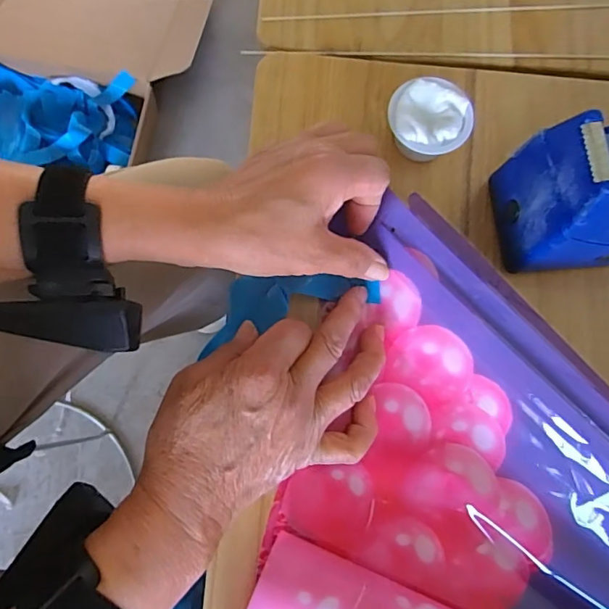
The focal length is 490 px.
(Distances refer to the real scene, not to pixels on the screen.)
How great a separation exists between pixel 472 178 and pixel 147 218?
0.733ft

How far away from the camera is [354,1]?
1.216 ft

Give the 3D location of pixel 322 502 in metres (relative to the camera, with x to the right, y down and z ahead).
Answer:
(0.011, 0.117, 0.291)

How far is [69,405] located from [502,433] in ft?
2.27

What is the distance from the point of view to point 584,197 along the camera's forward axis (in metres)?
0.25

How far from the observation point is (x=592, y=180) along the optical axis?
0.24 m

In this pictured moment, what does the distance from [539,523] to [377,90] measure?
29.8 centimetres

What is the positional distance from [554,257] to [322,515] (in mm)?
207

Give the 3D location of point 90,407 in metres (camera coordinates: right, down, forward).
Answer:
(-0.340, 0.163, 0.781)

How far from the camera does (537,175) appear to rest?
0.28 metres

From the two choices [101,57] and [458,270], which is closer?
[458,270]

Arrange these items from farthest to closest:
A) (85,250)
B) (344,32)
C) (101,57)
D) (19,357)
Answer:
(101,57), (344,32), (19,357), (85,250)

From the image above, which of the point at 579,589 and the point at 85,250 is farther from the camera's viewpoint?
the point at 579,589

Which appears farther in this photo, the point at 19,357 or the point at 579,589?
the point at 19,357

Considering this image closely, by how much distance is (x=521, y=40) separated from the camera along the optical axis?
0.37 m

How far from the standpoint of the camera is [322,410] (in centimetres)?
27.3

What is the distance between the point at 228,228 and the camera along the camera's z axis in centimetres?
25.1

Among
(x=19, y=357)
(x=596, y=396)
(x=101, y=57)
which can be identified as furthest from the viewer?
(x=101, y=57)

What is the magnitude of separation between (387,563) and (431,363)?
0.12 meters

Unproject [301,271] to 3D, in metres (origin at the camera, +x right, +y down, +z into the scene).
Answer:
(-0.002, -0.018, 0.271)

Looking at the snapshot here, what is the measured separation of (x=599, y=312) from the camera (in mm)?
321

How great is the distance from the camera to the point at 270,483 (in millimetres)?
270

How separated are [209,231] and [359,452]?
0.15 metres
